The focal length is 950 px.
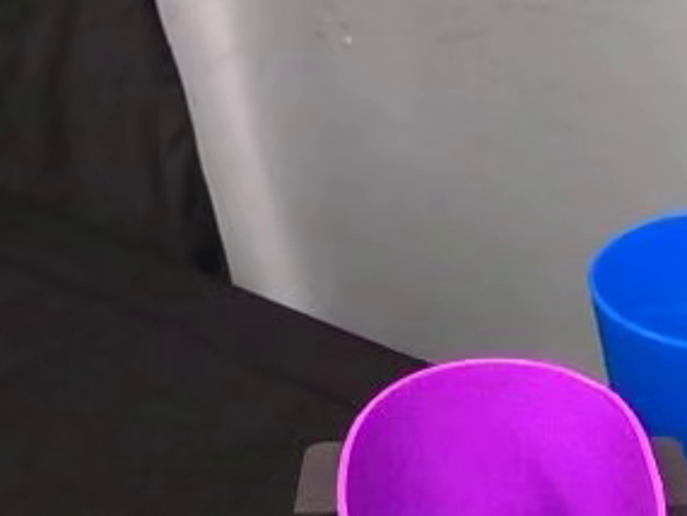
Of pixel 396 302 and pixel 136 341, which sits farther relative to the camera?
pixel 396 302

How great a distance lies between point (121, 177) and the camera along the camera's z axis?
37.84 inches

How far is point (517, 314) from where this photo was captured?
0.885 metres

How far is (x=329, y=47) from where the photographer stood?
2.966ft

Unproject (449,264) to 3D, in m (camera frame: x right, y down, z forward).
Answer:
(0.103, 0.005, 0.921)

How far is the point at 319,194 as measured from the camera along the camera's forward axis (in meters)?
1.018

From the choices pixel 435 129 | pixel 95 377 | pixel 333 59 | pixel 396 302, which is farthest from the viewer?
pixel 396 302

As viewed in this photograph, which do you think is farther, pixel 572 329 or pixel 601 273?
pixel 572 329

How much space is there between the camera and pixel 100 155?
94.8cm

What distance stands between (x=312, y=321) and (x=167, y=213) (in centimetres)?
46.0

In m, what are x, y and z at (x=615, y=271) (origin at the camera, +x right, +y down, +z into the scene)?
(0.064, 0.003, 0.220)

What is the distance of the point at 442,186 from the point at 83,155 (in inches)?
13.86

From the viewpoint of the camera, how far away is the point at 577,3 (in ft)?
2.257

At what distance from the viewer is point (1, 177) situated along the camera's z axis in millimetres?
917

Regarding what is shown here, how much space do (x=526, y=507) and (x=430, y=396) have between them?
0.094ft

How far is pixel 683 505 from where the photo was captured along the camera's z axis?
14.8 cm

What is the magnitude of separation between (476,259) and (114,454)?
0.480 metres

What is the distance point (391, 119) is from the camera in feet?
2.903

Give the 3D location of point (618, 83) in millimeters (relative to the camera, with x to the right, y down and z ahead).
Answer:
(207, -131, 692)

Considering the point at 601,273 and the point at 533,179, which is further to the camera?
the point at 533,179

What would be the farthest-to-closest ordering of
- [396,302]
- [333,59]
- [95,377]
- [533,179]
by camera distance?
[396,302], [333,59], [533,179], [95,377]

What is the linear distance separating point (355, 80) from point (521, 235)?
21.8cm

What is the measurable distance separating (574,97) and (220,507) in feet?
1.450
